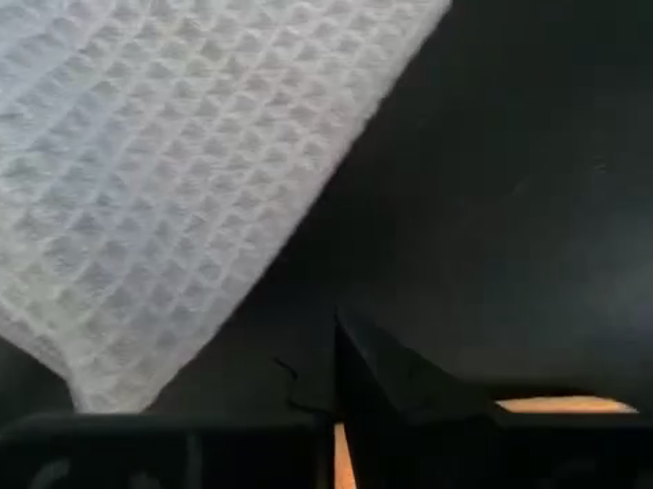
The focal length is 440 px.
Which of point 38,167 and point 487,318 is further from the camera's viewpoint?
point 487,318

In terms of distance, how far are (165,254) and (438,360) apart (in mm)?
94

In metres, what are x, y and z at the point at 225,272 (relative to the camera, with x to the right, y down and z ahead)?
(-0.028, 0.008, 0.119)

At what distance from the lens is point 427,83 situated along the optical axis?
13.1cm

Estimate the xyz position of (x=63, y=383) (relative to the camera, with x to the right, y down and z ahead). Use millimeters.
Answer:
(-77, 41, 121)

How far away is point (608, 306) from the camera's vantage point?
6.27 inches

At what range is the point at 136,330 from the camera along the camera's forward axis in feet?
0.365

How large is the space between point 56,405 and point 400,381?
0.109m

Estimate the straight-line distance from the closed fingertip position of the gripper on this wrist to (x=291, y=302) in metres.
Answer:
0.026

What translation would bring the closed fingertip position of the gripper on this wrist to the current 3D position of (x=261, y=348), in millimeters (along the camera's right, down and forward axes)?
(-22, 12, 23)

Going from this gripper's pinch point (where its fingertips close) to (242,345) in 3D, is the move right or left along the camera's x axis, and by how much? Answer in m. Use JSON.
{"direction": "left", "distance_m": 0.027}

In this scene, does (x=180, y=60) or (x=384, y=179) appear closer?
(x=180, y=60)

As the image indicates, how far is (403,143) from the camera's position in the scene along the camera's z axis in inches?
5.21

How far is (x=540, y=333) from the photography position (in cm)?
15.5

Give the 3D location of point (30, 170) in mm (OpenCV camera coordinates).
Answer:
(-71, -18, 99)

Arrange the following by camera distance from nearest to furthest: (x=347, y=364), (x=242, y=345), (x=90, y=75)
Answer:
(x=347, y=364), (x=90, y=75), (x=242, y=345)

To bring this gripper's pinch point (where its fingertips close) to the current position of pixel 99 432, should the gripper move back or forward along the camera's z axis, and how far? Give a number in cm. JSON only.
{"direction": "back", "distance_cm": 7.6}

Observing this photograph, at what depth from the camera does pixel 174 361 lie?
0.382 ft

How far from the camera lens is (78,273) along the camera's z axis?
0.344ft

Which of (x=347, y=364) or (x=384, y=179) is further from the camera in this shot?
(x=384, y=179)

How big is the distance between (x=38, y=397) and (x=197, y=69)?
0.103m

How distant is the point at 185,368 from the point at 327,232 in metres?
0.059

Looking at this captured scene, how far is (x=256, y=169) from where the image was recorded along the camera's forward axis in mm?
119

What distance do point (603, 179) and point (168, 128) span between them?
5.39 inches

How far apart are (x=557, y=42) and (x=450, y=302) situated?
85 mm

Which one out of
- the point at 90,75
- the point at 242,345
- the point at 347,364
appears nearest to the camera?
the point at 347,364

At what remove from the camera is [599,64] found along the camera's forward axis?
0.467ft
